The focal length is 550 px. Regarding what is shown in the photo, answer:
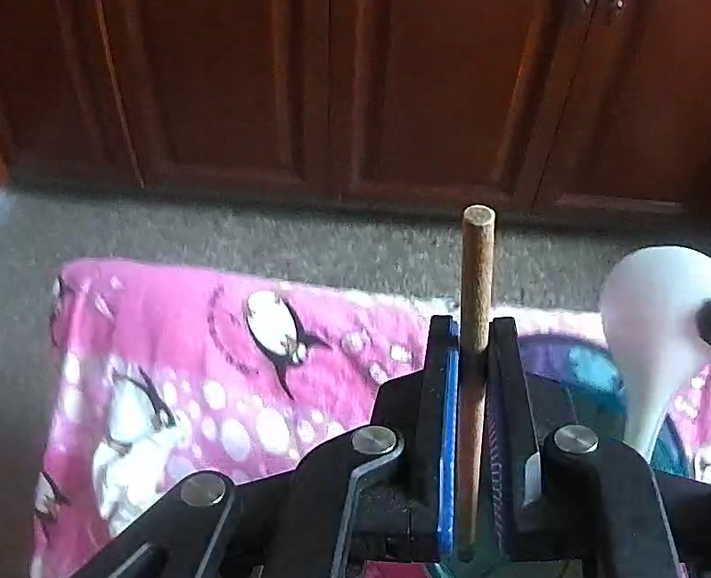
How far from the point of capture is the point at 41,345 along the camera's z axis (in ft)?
3.108

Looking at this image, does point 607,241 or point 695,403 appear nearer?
point 695,403

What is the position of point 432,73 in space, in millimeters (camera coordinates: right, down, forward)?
(117, -342, 822)

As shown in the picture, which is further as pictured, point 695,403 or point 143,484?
point 695,403

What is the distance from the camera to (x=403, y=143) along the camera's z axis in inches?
37.32

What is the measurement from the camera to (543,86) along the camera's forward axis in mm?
810

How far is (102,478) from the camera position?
27.8cm

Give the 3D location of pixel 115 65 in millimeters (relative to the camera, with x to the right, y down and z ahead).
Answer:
(-448, -371, 860)

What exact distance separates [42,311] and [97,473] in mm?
864

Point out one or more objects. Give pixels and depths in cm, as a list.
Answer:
- pink cloth (191,381): 31.5 cm
- cup (592,372): 21.3 cm
- spoon (663,327): 18.0 cm

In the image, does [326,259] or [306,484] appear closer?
[306,484]

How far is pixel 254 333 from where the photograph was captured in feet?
1.060

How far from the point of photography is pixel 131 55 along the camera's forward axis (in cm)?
84.3

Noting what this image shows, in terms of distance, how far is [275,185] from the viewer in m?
1.062

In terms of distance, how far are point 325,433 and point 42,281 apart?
3.194 ft

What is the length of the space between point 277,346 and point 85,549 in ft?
0.596

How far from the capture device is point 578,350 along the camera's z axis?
21.3 centimetres

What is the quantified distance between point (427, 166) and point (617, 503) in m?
0.962
